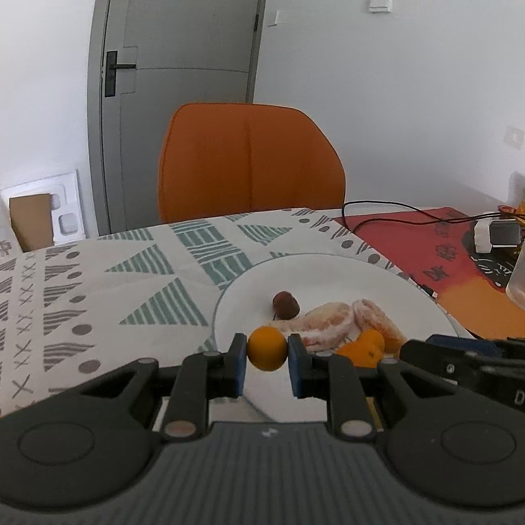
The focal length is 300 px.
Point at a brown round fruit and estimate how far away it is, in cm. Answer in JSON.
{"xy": [286, 304], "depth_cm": 25.8}
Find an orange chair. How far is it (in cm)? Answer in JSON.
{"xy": [249, 161], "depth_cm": 69.1}
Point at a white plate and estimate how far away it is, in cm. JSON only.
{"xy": [352, 278], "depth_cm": 29.8}
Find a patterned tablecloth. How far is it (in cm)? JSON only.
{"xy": [69, 303], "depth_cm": 24.6}
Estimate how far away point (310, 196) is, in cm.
74.2
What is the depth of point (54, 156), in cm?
111.0
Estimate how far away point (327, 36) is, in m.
0.920
